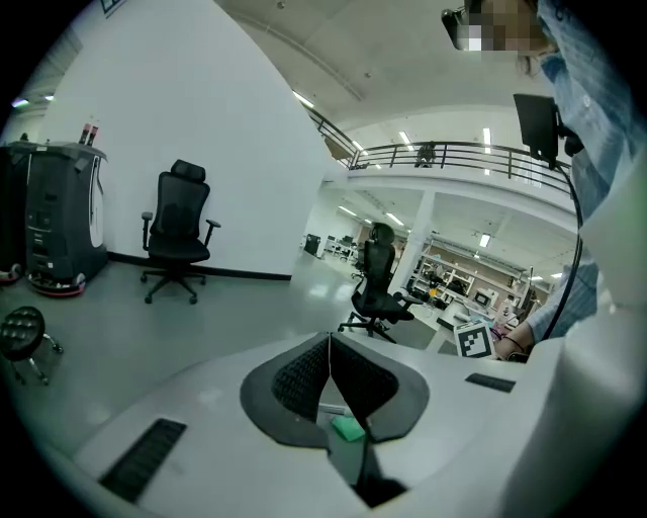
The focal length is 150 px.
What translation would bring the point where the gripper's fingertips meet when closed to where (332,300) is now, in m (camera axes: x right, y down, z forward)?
(0.081, 0.581, 2.171)

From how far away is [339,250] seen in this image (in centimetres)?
618.5

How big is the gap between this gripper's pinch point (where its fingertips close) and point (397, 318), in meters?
1.363

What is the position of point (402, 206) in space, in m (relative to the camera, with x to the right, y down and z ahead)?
(2.486, -1.711, 4.522)

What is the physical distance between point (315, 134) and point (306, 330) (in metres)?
2.466

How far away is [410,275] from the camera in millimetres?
2796

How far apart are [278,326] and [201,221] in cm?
137.4

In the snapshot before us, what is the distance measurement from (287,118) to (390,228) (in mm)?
1820

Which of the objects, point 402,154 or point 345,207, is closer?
point 402,154

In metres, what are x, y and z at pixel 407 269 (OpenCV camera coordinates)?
(1.528, 0.190, 2.661)

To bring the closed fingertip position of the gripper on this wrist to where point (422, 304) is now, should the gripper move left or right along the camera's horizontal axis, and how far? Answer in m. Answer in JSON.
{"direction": "right", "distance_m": 0.855}

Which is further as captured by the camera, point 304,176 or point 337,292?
point 337,292

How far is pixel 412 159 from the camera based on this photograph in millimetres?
3115

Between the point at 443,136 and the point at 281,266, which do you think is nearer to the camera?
the point at 281,266

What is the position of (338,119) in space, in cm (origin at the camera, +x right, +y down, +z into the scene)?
(49.1, -578.8, 501.9)

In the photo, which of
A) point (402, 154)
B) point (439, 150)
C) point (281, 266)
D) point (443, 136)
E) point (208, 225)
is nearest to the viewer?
point (208, 225)

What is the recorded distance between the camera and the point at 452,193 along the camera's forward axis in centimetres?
218.9

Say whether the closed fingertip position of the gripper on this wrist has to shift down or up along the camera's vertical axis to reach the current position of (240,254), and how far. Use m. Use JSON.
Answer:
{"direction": "up", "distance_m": 0.117}

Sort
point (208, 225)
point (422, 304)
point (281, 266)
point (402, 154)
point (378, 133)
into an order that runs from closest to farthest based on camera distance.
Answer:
point (422, 304) < point (208, 225) < point (281, 266) < point (402, 154) < point (378, 133)

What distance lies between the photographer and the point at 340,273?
13.885ft

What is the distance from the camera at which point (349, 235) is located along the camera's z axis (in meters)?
6.466

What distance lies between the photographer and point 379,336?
1.494 m

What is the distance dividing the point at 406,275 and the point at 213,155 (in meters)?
3.390

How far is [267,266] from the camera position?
2078 millimetres

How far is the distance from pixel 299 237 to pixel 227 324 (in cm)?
153.9

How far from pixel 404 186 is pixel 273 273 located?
10.275ft

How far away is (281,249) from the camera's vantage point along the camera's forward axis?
214.1cm
